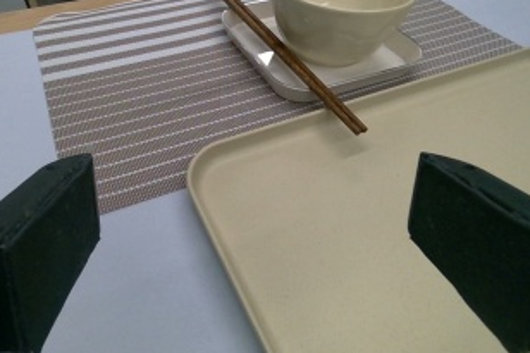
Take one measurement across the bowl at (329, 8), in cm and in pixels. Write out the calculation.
True span ≈ 10.1 cm
Endpoints: (274, 8), (408, 8)
Span in the image = 408 − 274 = 134 px
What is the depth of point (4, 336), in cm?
6.3
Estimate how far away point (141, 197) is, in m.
0.24
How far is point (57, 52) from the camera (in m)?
0.35
